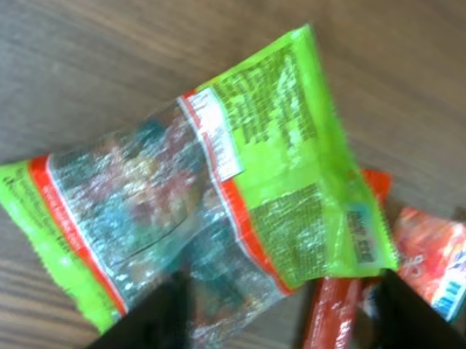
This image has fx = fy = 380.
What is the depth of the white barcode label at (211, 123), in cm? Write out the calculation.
Actual size ≈ 4.4 cm
Edge pixels: (200, 92), (232, 177)
Apparent size = √((232 − 200)² + (177 − 92)²) = 91 px
Depth = focal length × actual size ÷ apparent size = 380 × 4.4 ÷ 91 = 18.4 cm
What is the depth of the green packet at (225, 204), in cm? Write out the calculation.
Actual size ≈ 15.6 cm
Edge pixels: (57, 282), (347, 148)
Apparent size = √((347 − 57)² + (282 − 148)²) = 319 px
Depth = focal length × actual size ÷ apparent size = 380 × 15.6 ÷ 319 = 18.6 cm
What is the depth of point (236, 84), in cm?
18.4
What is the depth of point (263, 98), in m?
0.189
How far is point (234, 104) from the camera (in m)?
0.183
